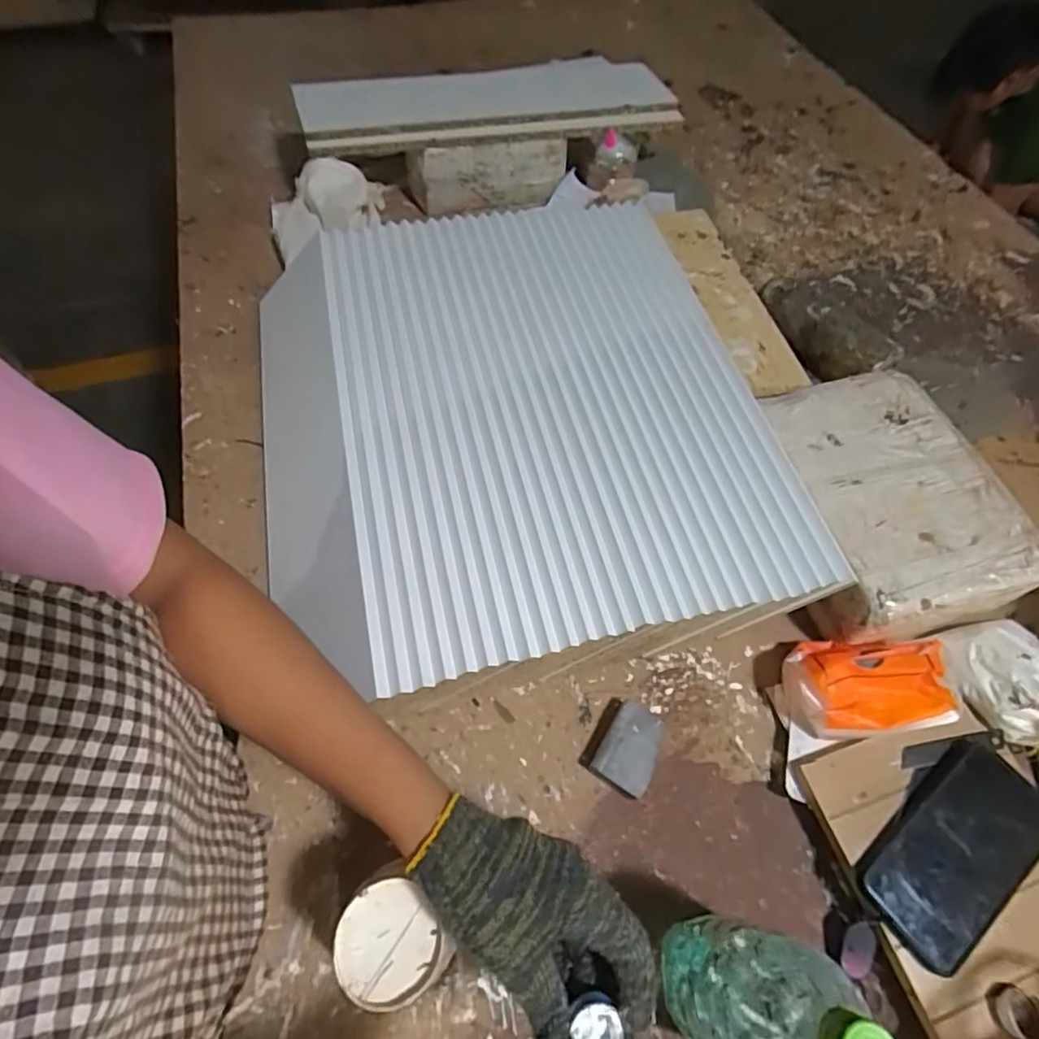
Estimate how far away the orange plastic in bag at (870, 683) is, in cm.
52.4
